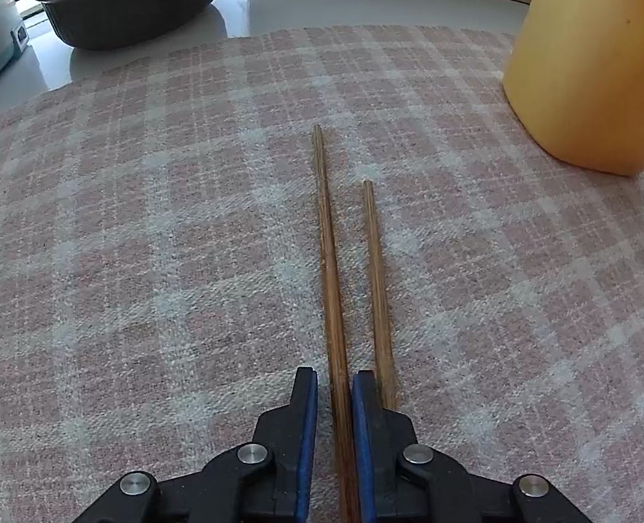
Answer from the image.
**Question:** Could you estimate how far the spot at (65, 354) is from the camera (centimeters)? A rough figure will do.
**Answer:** 12 centimeters

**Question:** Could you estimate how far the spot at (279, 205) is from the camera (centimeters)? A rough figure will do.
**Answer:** 16 centimeters

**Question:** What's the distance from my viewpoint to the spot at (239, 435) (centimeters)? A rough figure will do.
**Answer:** 11 centimeters

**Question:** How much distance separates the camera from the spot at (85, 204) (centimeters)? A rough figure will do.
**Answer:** 15 centimeters

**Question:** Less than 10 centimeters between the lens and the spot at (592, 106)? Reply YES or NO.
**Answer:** NO

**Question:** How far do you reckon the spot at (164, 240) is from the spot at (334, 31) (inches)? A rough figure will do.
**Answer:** 8 inches

